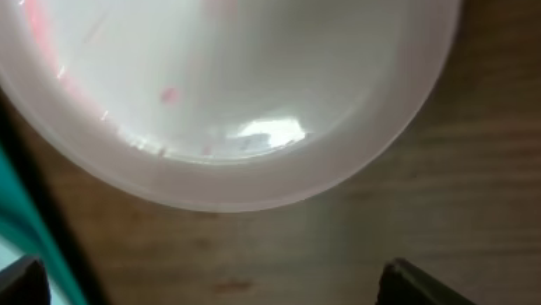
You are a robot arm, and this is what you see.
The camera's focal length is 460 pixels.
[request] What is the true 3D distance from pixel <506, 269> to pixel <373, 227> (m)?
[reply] Approximately 0.067 metres.
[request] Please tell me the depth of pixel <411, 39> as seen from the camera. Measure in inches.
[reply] Approximately 7.0 inches.
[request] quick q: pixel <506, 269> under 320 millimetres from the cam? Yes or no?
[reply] Yes.
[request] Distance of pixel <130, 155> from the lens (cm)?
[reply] Approximately 21.9 centimetres.
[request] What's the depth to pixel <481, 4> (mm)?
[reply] Approximately 174 millimetres.
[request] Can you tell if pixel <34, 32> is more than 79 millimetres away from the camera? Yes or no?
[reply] Yes.
